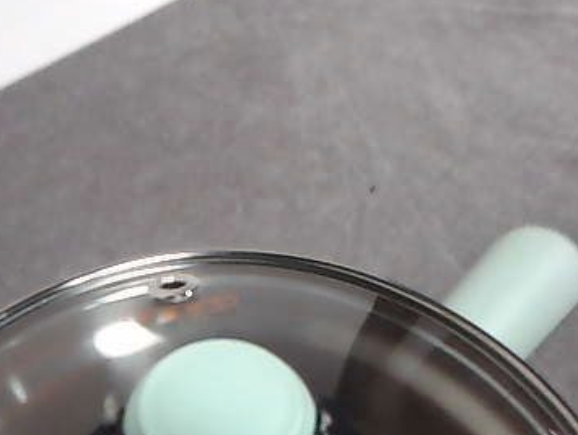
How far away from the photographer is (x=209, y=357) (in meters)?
0.12

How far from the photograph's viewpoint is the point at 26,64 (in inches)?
21.90

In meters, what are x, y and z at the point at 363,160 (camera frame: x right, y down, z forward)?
(0.048, -0.037, 0.485)

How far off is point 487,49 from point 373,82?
0.343ft

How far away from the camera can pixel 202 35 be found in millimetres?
612

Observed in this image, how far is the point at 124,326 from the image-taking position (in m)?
0.19

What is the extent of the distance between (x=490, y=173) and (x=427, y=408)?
0.31m

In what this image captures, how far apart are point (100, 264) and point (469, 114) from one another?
0.28 m

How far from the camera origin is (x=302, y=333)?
19.8 cm

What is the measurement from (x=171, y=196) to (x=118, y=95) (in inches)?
5.02

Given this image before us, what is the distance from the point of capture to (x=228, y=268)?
20.0cm

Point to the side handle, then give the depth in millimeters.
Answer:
(520, 287), 234 millimeters

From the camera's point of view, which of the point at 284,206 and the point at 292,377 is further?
the point at 284,206

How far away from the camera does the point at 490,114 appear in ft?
1.74

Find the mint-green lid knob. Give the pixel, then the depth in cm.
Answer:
(222, 430), 10.8 cm

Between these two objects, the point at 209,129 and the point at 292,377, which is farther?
the point at 209,129

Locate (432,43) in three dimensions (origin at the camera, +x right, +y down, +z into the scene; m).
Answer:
(0.112, -0.137, 0.606)

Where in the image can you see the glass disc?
(17, 430)

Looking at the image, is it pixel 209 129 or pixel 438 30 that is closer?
pixel 209 129

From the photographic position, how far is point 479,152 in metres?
0.49
